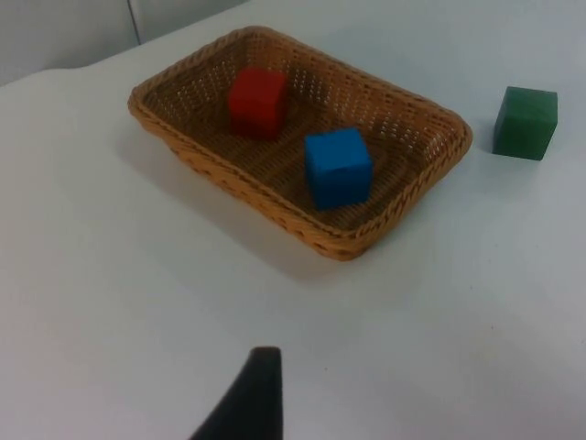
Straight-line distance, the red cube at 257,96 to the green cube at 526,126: 10 inches.
